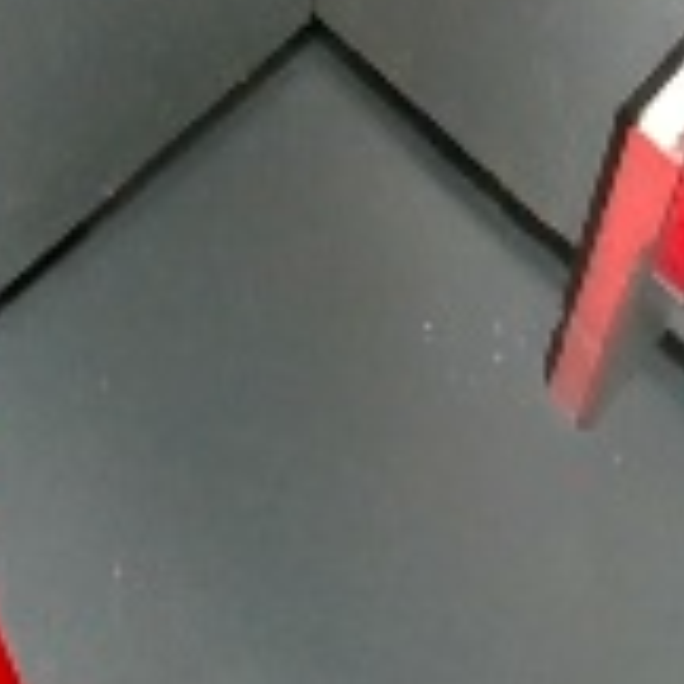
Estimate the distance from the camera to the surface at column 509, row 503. 32.0cm
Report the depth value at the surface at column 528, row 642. 29.9cm
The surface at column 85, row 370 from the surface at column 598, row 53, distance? 19.2cm
